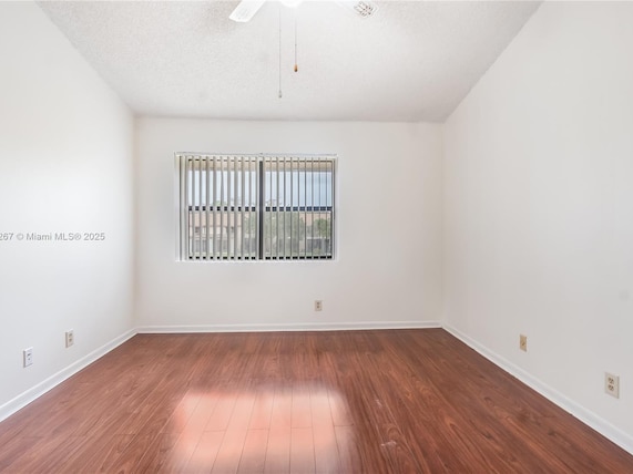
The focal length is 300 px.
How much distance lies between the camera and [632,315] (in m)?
1.52

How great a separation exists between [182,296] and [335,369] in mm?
1877

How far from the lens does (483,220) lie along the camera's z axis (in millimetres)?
2736

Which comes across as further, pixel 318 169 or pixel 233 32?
pixel 318 169

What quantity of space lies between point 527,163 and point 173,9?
2.75m

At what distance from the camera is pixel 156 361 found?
2571mm

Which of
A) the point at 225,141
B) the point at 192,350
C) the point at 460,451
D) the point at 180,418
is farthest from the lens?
the point at 225,141

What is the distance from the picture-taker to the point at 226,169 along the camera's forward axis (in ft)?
11.0

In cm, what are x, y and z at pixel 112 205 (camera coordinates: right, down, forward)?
(-191, -30, 283)

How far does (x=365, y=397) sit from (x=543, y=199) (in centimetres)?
181

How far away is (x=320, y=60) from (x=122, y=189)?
88.7 inches

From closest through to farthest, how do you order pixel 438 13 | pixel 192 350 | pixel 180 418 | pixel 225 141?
pixel 180 418 → pixel 438 13 → pixel 192 350 → pixel 225 141

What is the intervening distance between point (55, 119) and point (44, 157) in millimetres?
312

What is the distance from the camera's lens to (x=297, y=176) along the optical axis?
11.3 ft

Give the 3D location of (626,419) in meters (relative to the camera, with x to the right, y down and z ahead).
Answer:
(1.58, 0.93, 1.54)

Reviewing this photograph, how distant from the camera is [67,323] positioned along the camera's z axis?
2273 mm

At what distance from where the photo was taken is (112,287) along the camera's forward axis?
2.84m

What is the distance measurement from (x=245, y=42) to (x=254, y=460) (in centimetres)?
276

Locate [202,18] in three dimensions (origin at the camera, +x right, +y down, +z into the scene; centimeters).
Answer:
(-81, -156, 216)

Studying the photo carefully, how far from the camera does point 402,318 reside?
3.45 metres

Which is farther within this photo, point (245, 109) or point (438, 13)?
point (245, 109)

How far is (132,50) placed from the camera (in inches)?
93.8

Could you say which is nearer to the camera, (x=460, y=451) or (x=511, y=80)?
(x=460, y=451)
